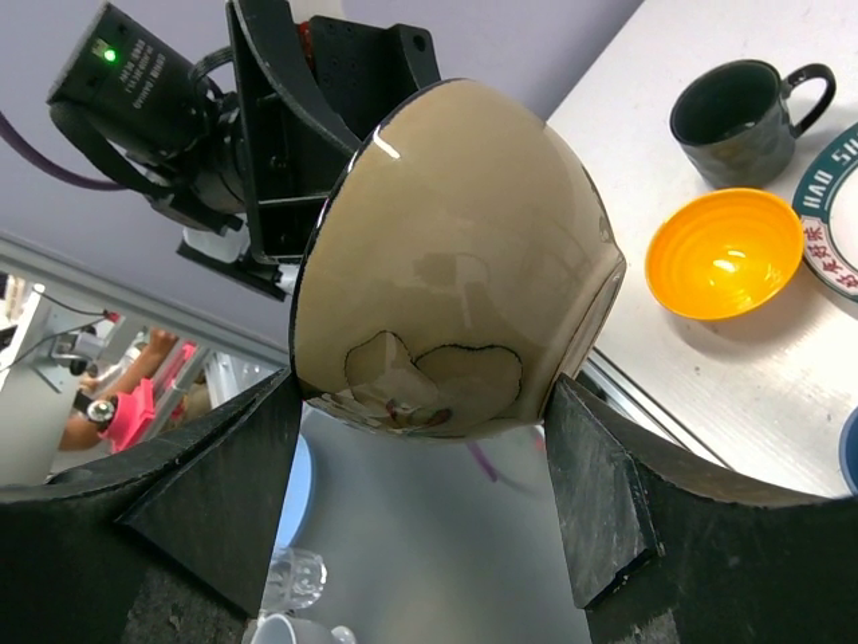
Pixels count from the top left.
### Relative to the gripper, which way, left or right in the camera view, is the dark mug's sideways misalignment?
right

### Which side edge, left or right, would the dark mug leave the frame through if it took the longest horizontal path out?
left

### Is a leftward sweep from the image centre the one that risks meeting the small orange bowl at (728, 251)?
no

